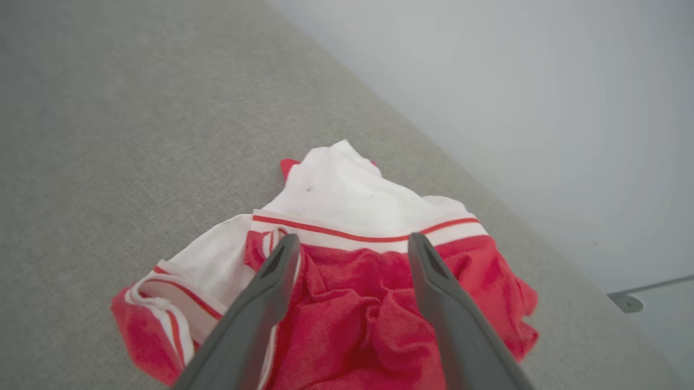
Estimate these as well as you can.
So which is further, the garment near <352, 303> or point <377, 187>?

Point <377, 187>.

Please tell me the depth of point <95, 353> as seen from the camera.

14.8 centimeters.

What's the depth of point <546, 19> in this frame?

29.5 centimeters.

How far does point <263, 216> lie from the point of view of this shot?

18.6 centimeters.

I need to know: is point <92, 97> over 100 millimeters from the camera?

Yes.

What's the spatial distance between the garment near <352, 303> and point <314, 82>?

25.3 centimeters.

